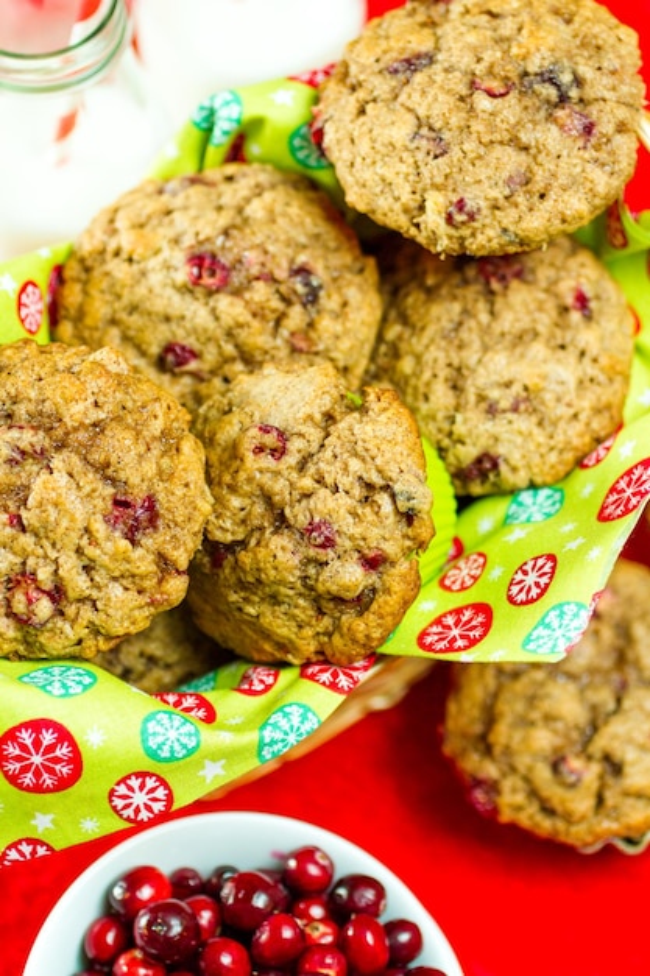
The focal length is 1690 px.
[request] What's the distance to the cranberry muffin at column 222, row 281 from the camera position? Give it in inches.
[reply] 16.5 inches.
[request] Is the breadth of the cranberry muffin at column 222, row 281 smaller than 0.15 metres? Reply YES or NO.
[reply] YES.
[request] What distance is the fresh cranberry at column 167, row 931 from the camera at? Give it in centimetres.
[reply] 39.1 centimetres.
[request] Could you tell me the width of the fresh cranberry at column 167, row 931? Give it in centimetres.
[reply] 1.5 centimetres.
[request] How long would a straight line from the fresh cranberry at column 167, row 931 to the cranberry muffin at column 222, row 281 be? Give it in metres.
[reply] 0.157 metres.
